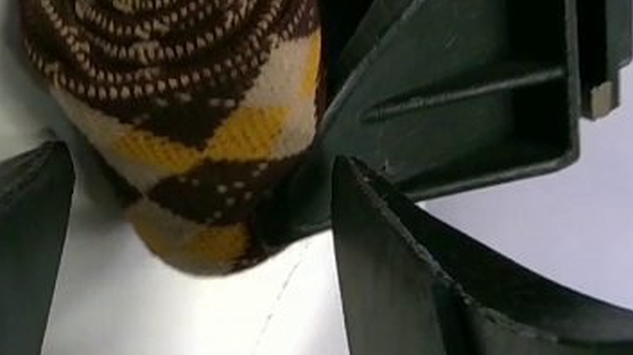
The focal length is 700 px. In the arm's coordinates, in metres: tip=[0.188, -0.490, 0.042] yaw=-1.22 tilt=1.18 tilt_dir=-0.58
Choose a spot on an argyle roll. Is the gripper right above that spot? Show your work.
Argyle roll: pixel (169, 15)
Spot straight below the gripper: (197, 166)
Error right in the picture ≈ -0.021 m
Error up in the picture ≈ 0.036 m
Picture right, in the arm's axes = (cos(yaw), sin(yaw)) = (cos(-1.22), sin(-1.22)) = (0.344, -0.939)
Picture up, in the arm's axes = (-sin(yaw), cos(yaw)) = (0.939, 0.344)
Move = error right × picture right + error up × picture up = -0.021 × (0.344, -0.939) + 0.036 × (0.939, 0.344) = (0.027, 0.032) m
New position = tip + move = (0.188, -0.490) + (0.027, 0.032) = (0.215, -0.458) m
Length of the move = √(0.027² + 0.032²) = 0.042 m
Lined up (within 0.02 m)? 0.042 ≥ 0.02, so no
